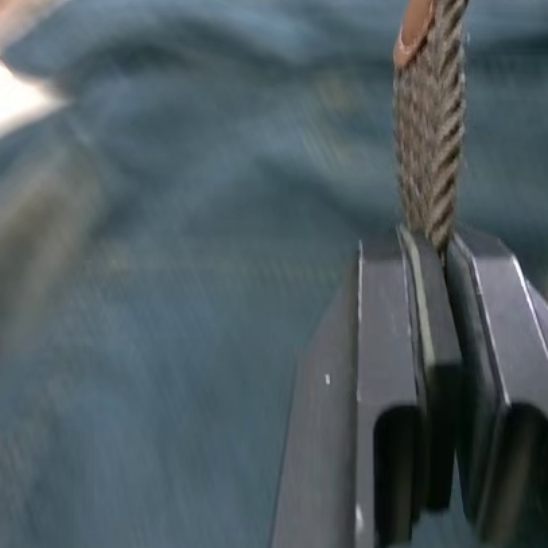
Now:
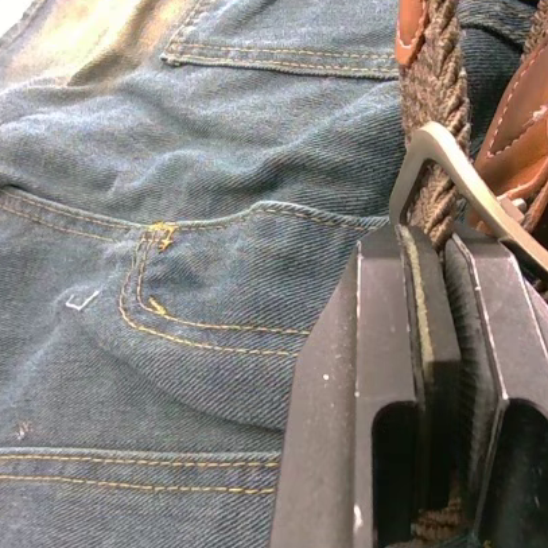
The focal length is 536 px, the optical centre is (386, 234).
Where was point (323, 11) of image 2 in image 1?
out of view
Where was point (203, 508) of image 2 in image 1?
hidden
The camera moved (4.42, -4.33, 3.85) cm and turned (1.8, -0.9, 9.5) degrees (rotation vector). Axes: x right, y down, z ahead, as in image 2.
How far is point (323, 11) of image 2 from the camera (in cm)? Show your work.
Match in image 1: out of view, so can't triangulate
Depth ~ 22.0 cm
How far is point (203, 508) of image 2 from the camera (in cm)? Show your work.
Match in image 1: hidden, so can't triangulate
Depth ~ 13.5 cm
